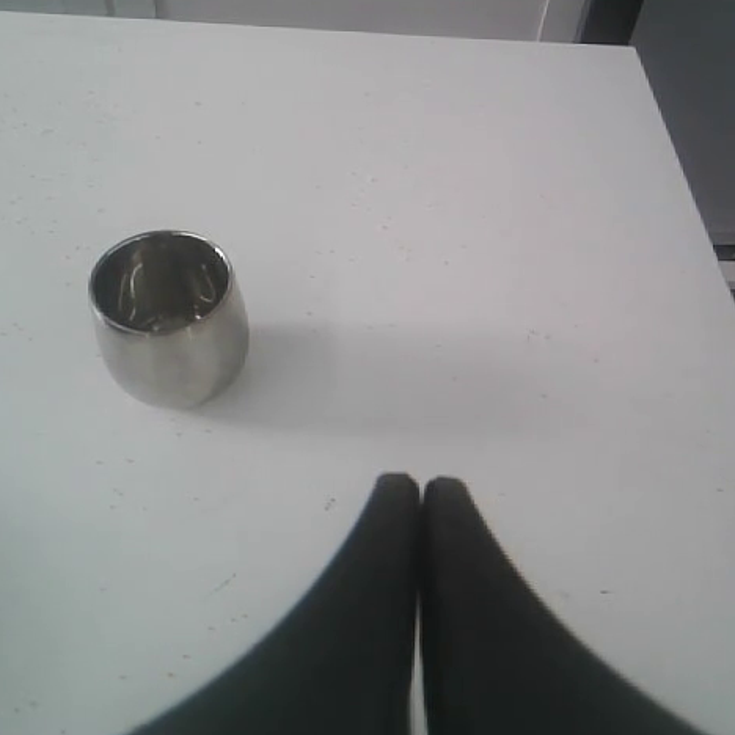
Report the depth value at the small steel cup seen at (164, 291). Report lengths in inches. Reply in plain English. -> The depth of the small steel cup seen at (164, 291) is 16 inches.
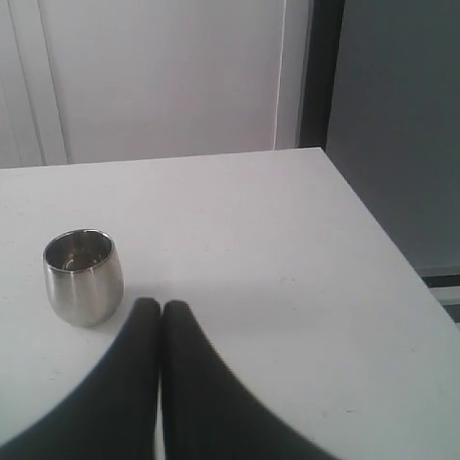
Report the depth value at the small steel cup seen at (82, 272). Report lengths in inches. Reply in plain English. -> The depth of the small steel cup seen at (82, 272) is 17 inches.
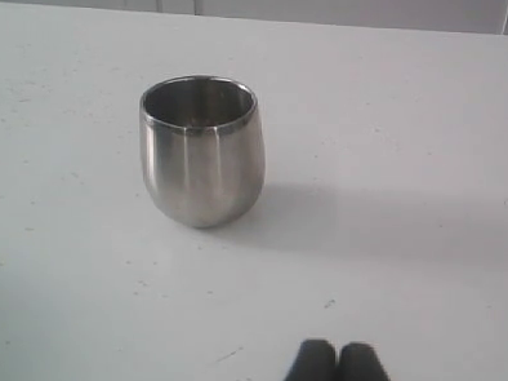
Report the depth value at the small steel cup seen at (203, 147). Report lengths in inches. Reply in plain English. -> The depth of the small steel cup seen at (203, 147) is 14 inches.
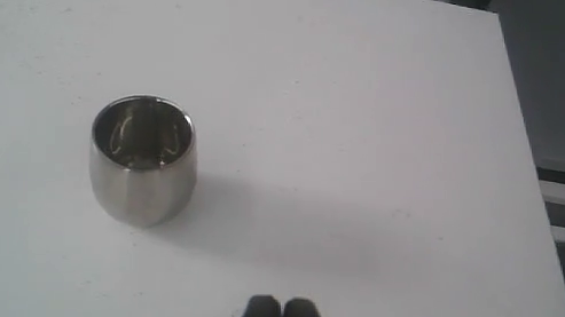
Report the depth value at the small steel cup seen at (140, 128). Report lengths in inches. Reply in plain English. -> The depth of the small steel cup seen at (140, 128) is 16 inches.
